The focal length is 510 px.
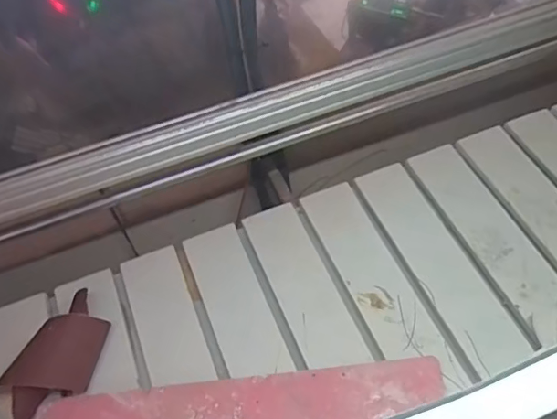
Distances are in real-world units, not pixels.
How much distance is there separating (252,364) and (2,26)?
82.3cm

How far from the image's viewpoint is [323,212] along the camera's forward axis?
33.77 inches

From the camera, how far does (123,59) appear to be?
1126 mm

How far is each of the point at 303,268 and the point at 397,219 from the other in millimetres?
179

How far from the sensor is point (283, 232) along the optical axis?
0.835 meters

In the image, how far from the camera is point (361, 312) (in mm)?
725

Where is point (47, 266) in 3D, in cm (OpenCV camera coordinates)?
(-44.2, 11.6, 100.3)

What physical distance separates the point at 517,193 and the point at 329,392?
0.466 metres

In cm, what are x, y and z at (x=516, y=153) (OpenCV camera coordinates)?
(42.0, -9.5, 88.8)

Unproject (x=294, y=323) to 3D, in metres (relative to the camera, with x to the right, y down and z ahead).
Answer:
(0.025, 0.169, 0.729)

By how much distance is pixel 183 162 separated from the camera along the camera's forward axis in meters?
0.716

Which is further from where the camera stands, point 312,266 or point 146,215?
point 146,215

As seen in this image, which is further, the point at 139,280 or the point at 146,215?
the point at 146,215

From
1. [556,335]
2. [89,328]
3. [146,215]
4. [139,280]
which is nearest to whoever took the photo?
[556,335]

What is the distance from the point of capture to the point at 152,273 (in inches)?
31.96

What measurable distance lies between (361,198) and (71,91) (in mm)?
619

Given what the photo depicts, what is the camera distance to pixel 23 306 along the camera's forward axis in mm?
793

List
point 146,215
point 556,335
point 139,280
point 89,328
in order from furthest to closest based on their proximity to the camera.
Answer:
point 146,215, point 139,280, point 89,328, point 556,335

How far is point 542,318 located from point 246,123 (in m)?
0.493

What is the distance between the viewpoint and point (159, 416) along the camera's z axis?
651 millimetres

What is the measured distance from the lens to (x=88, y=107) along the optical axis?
1.094 m

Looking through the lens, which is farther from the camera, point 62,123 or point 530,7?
point 62,123

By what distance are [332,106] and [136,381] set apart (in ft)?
1.562
